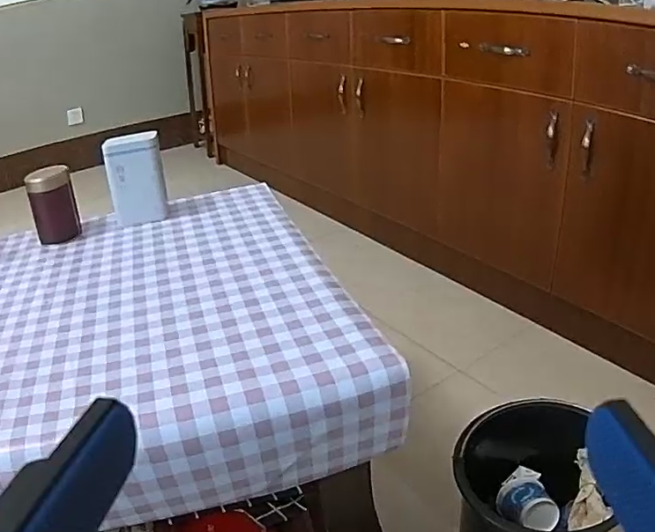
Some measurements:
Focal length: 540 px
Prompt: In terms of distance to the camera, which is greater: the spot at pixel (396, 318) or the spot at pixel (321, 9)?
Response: spot at pixel (321, 9)

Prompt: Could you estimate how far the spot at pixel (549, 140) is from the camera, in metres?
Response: 1.07

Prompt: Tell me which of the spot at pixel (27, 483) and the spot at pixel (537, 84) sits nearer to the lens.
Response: spot at pixel (27, 483)

